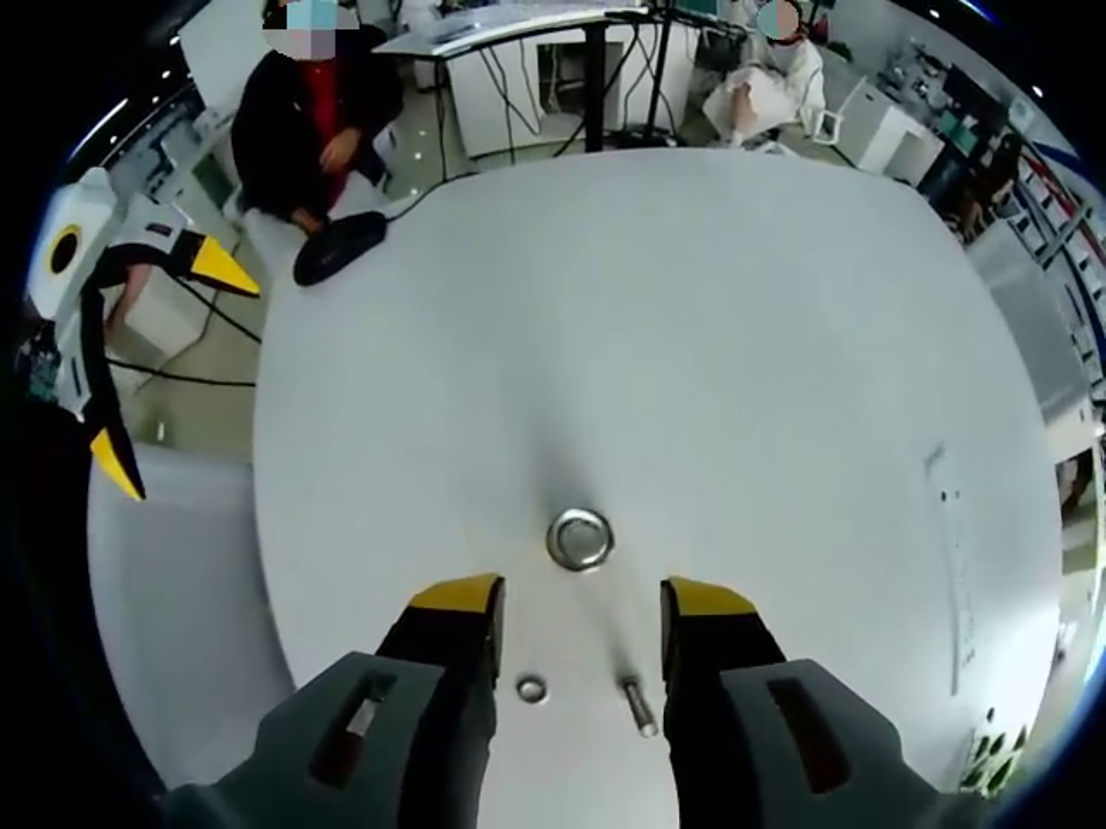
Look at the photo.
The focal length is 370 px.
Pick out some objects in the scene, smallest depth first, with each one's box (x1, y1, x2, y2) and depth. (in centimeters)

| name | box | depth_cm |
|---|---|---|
| metal bolt | [620, 679, 658, 737] | 16.3 |
| small metal nut | [515, 674, 548, 705] | 17.9 |
| round metal cap | [546, 508, 613, 572] | 19.5 |
| white desk | [254, 150, 1061, 829] | 24.3 |
| black computer mouse | [294, 211, 387, 287] | 27.3 |

